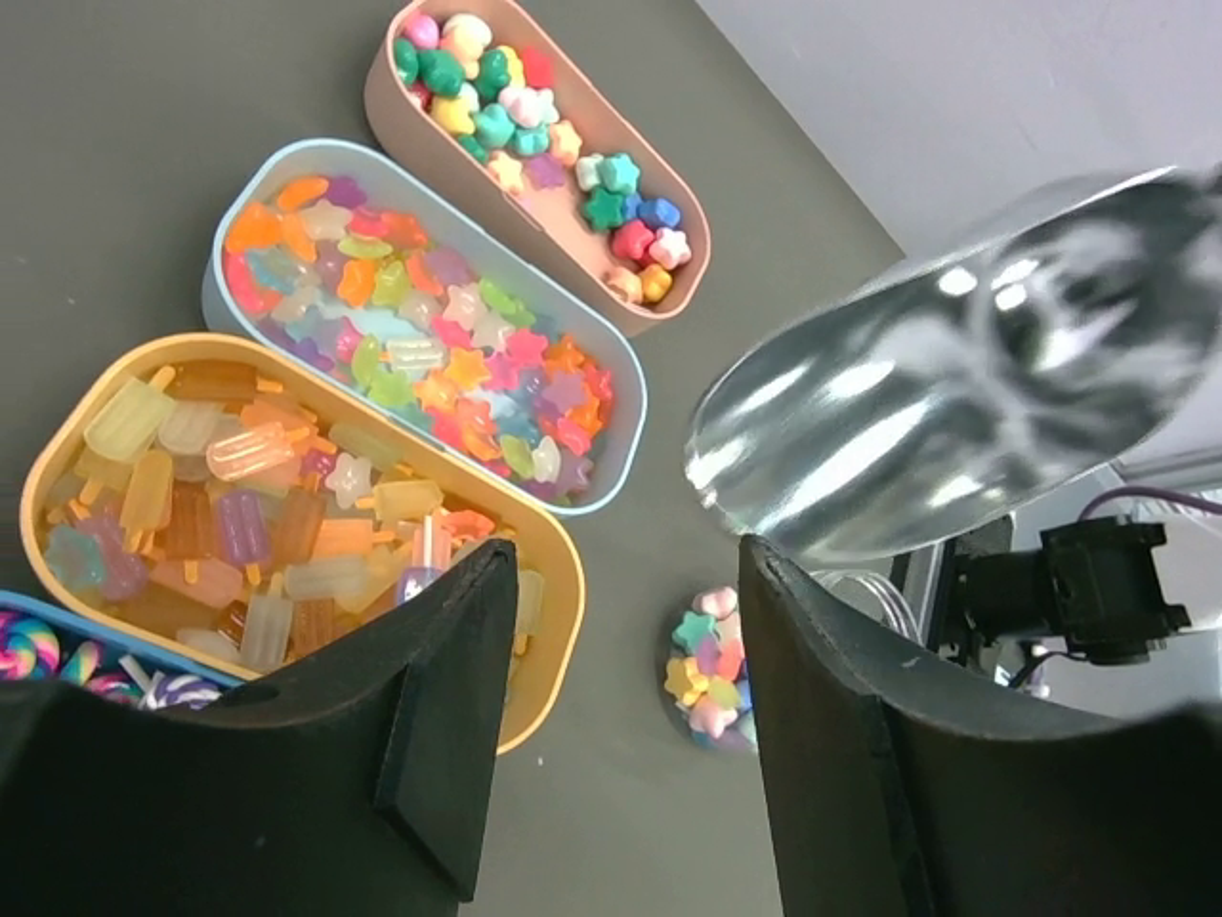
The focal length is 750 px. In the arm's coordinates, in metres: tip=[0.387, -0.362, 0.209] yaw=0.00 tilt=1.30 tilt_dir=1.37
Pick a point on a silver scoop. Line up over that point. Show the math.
Silver scoop: pixel (995, 371)
Going straight down, the gripper lands at: (357, 648)
Gap right in the picture ≈ 0.060 m
Gap up in the picture ≈ 0.038 m
Picture right, in the arm's axes = (cos(yaw), sin(yaw)) = (cos(0.00), sin(0.00)) = (1.000, 0.000)
Picture up, in the arm's axes = (-sin(yaw), cos(yaw)) = (0.000, 1.000)
Move = gap right · picture right + gap up · picture up = 0.060 · (1.000, 0.000) + 0.038 · (0.000, 1.000) = (0.060, 0.038) m
Target = tip + move = (0.387, -0.362) + (0.060, 0.038) = (0.447, -0.324) m
Length of the move = √(0.060² + 0.038²) = 0.071 m
Lined up before moving (within 0.02 m)? 0.071 ≥ 0.02, so no
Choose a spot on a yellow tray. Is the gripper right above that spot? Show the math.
Yellow tray: pixel (545, 549)
Going straight down, the gripper lands at: (357, 648)
Gap right in the picture ≈ 0.067 m
Gap up in the picture ≈ 0.045 m
Picture right, in the arm's axes = (cos(yaw), sin(yaw)) = (cos(0.00), sin(0.00)) = (1.000, 0.000)
Picture up, in the arm's axes = (-sin(yaw), cos(yaw)) = (0.000, 1.000)
Move = gap right · picture right + gap up · picture up = 0.067 · (1.000, 0.000) + 0.045 · (0.000, 1.000) = (0.067, 0.045) m
Target = tip + move = (0.387, -0.362) + (0.067, 0.045) = (0.454, -0.317) m
Length of the move = √(0.067² + 0.045²) = 0.081 m
Lined up (within 0.02 m)? 0.081 ≥ 0.02, so no
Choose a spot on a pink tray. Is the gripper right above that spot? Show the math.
Pink tray: pixel (422, 153)
Going straight down, the gripper lands at: (357, 648)
Gap right in the picture ≈ -0.009 m, ignoring height (the point only appears right of the landing spot because of the viewpoint)
Gap up in the picture ≈ 0.215 m
Picture right, in the arm's axes = (cos(yaw), sin(yaw)) = (cos(0.00), sin(0.00)) = (1.000, 0.000)
Picture up, in the arm's axes = (-sin(yaw), cos(yaw)) = (0.000, 1.000)
Move = gap right · picture right + gap up · picture up = -0.009 · (1.000, 0.000) + 0.215 · (0.000, 1.000) = (-0.009, 0.215) m
Target = tip + move = (0.387, -0.362) + (-0.009, 0.215) = (0.378, -0.147) m
Length of the move = √((-0.009)² + 0.215²) = 0.215 m
Lined up (within 0.02 m)? 0.215 ≥ 0.02, so no
